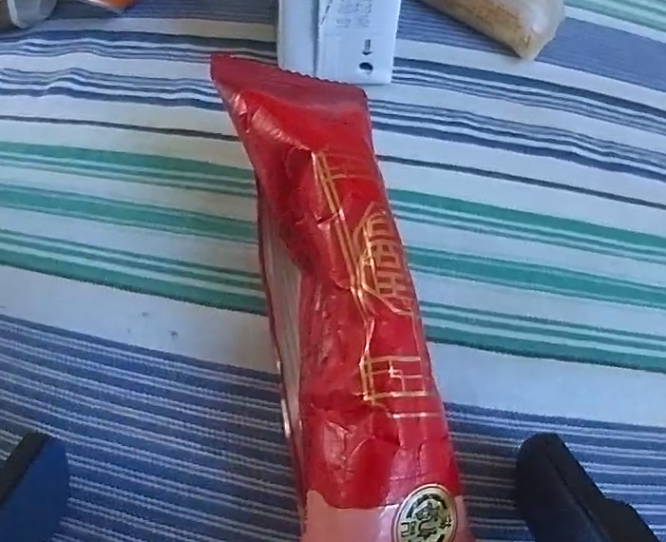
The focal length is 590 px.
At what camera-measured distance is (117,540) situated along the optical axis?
0.338ft

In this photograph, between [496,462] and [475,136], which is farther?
[475,136]

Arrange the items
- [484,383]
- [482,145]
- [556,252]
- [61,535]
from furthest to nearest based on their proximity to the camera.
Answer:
[482,145]
[556,252]
[484,383]
[61,535]

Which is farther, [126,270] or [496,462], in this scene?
[126,270]

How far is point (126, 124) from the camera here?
7.16 inches

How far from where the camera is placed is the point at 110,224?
154 millimetres

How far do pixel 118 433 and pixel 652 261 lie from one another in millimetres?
149

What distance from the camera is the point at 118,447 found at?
0.116m

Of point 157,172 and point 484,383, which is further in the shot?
point 157,172

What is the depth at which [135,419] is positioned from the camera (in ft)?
0.393

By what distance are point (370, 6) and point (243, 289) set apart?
0.320 ft

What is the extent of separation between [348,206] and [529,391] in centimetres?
6.1

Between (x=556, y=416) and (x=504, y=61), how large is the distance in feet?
0.476

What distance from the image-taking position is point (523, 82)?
0.205m

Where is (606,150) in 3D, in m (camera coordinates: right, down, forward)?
(0.094, -0.041, 0.185)

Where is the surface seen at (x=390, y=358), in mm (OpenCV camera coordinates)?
(10, 14, 99)

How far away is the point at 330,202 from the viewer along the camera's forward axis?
0.361ft

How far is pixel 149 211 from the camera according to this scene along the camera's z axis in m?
0.158

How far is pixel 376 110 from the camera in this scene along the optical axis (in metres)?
0.188

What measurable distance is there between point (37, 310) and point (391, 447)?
0.096 metres

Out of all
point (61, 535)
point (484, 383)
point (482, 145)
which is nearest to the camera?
point (61, 535)

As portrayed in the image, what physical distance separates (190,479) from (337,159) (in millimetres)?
70

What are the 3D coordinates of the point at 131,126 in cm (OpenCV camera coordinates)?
(-6.4, -4.7, 18.1)
